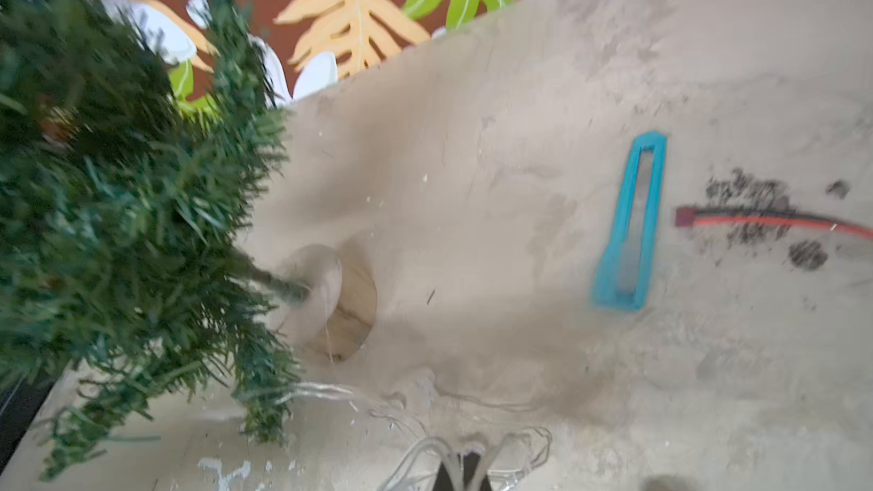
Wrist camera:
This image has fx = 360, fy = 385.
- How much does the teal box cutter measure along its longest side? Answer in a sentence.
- My estimate is 14.1 centimetres.
